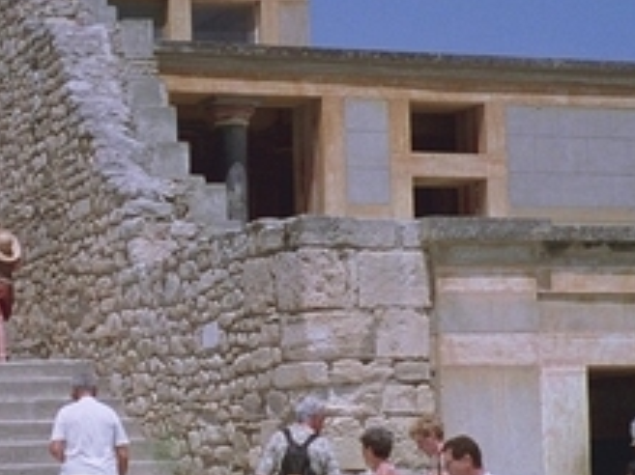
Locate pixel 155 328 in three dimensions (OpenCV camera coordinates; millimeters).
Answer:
(-1283, 720, 13172)

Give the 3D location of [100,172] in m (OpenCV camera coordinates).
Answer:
(-1.83, -0.55, 14.14)

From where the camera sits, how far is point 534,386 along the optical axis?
11.1 m

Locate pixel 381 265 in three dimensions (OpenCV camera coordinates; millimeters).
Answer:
(411, 179, 10821)

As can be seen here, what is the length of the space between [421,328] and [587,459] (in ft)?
4.90

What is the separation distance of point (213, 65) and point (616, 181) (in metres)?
4.79

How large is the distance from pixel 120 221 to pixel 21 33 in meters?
3.33

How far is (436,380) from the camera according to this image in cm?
1090

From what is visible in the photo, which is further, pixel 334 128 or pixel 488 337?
pixel 334 128

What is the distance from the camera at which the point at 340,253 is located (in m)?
10.8

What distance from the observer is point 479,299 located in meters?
11.1

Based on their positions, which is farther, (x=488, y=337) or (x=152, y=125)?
(x=152, y=125)

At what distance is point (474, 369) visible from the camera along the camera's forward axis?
11.0 meters

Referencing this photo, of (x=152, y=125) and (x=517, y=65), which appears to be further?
(x=517, y=65)

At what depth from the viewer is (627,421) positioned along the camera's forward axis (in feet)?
48.3

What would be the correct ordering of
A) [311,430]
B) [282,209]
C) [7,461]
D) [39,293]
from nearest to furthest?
1. [311,430]
2. [7,461]
3. [39,293]
4. [282,209]

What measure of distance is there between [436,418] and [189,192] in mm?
3451

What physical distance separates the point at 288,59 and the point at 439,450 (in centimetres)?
837

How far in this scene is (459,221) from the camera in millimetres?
11052

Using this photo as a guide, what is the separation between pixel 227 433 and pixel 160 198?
257 cm

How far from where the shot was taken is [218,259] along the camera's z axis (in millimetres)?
11937

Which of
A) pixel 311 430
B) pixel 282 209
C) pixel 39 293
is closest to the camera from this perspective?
pixel 311 430

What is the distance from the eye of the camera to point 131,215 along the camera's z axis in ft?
44.6
